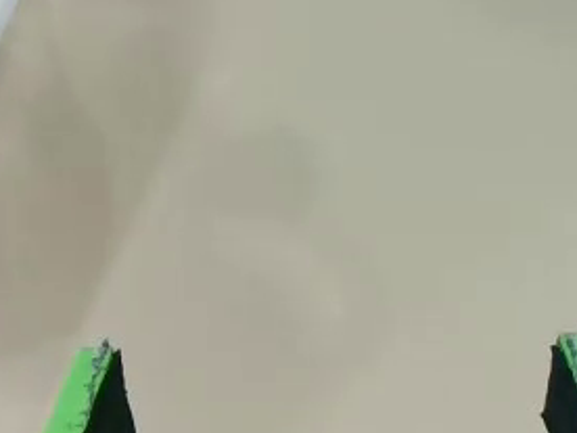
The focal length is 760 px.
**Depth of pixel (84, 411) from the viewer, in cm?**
About 12.0 centimeters.

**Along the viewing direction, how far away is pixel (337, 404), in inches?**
About 15.2 inches.

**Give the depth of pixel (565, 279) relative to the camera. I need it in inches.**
About 14.6 inches.

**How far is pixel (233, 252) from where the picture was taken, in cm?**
About 38.7 centimeters.

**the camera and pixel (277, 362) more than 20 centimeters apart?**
Yes.

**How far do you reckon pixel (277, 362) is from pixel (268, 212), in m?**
About 0.078 meters.

